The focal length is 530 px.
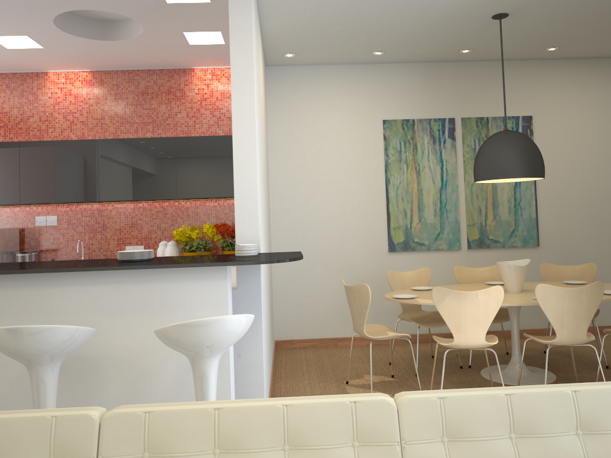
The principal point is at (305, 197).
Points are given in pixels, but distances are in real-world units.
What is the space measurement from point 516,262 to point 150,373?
3379mm

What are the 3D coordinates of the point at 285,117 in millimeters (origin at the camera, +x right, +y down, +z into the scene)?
(-227, -915, 5992)

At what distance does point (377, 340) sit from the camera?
5.90 metres

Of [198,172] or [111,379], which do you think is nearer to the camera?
[111,379]

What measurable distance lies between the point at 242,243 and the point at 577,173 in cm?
446

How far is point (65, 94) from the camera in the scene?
5.91 m

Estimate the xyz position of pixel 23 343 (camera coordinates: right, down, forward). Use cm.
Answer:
(-118, 61, 221)

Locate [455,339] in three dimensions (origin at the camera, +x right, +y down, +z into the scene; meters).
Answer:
(1.09, 1.02, 3.83)

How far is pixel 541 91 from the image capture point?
612 cm

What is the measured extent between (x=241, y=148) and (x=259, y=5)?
154 centimetres

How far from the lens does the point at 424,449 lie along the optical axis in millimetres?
1378

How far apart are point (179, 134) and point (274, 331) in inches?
96.5

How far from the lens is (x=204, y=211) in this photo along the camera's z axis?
19.4ft

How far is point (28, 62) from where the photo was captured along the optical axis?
5595 mm

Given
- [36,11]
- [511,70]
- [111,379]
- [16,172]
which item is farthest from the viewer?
[511,70]

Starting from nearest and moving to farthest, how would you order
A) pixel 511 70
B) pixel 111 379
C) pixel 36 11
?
pixel 111 379
pixel 36 11
pixel 511 70

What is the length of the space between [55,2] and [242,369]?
10.4ft

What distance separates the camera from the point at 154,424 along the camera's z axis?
4.52 ft

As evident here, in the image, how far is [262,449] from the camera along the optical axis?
137cm

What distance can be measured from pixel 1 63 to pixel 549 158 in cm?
614

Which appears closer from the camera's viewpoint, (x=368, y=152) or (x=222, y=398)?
(x=222, y=398)

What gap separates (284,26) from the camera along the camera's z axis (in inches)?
190

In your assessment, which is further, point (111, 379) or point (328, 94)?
point (328, 94)
